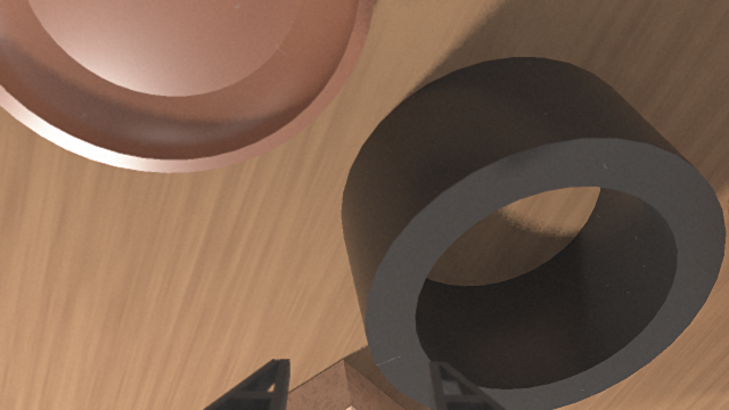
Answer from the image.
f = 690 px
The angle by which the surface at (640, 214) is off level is 90°.
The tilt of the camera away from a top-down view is 37°.
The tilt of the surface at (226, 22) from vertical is 90°.
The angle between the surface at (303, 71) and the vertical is 48°.
